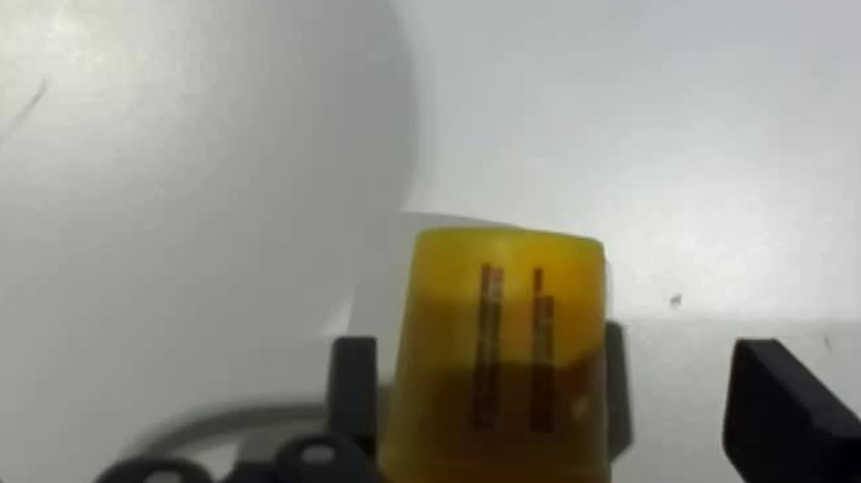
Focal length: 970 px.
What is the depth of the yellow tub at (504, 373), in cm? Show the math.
Physical size ≈ 3.9 cm
Edges: (394, 386), (611, 386)
Size in the image = 611 - 394 = 217 px
Depth = focal length × physical size / size in the image = 970 × 3.9 / 217 = 17.4 cm
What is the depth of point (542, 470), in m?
0.161
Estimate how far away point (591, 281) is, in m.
0.179
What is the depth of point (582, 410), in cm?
16.7
